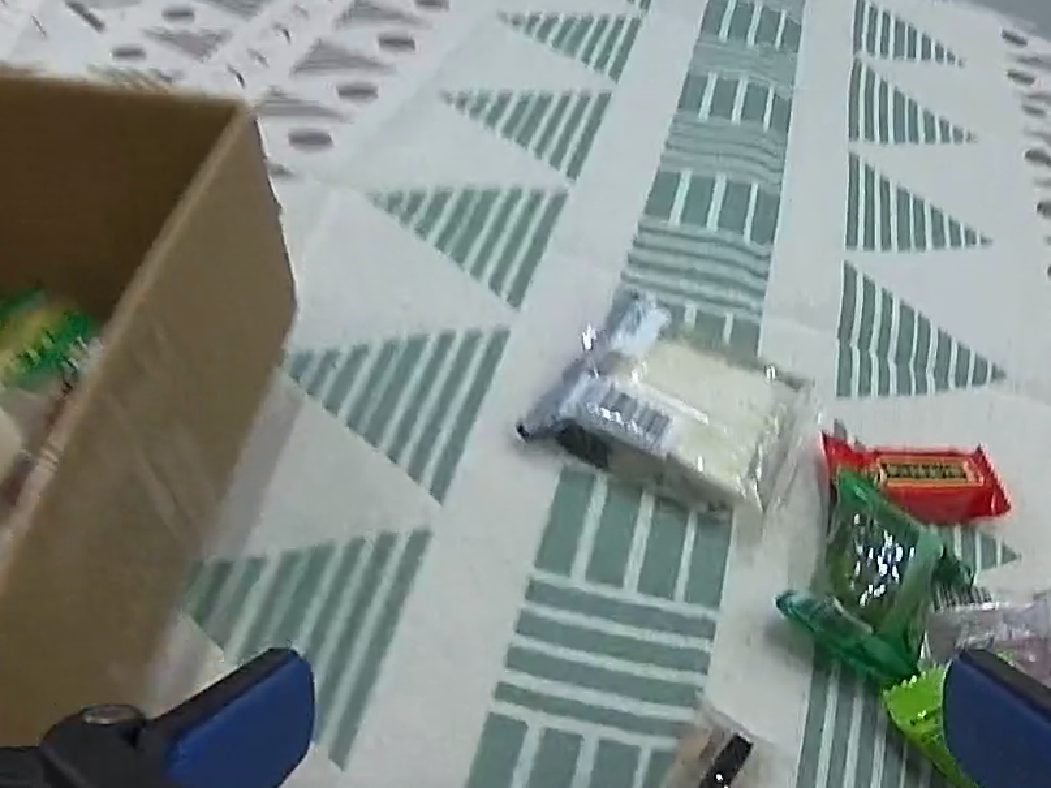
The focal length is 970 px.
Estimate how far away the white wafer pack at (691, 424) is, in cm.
28.8
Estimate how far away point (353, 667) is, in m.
0.232
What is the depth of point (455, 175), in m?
0.354
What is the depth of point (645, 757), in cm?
23.4
